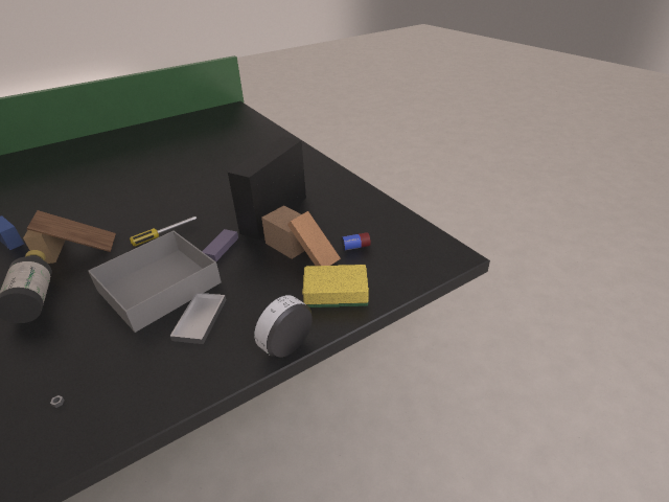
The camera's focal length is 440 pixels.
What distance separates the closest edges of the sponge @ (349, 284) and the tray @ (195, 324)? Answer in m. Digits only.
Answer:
0.130
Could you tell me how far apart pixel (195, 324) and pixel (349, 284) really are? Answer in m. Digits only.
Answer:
0.247
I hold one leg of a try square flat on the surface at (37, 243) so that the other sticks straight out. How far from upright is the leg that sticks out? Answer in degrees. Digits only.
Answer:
90
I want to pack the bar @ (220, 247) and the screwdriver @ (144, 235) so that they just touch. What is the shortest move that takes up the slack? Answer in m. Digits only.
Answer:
0.085
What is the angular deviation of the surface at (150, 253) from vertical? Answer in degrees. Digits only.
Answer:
0
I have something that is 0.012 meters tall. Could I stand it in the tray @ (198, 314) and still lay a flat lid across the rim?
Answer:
no
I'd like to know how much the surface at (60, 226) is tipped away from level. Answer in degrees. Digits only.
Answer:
33
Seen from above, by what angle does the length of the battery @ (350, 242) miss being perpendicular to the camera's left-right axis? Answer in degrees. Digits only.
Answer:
77
